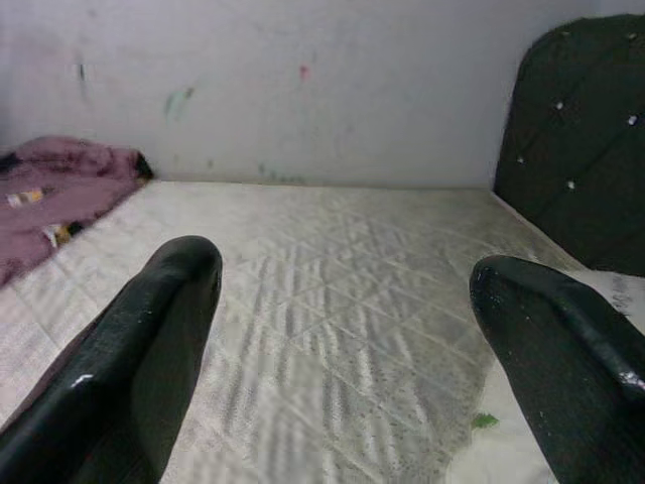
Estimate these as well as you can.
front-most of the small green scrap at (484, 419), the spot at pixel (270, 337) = small green scrap at (484, 419)
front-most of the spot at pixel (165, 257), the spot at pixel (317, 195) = spot at pixel (165, 257)
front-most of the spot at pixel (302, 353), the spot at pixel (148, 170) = spot at pixel (302, 353)
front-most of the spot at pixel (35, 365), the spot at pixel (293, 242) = spot at pixel (35, 365)
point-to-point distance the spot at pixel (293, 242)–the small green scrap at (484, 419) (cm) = 70
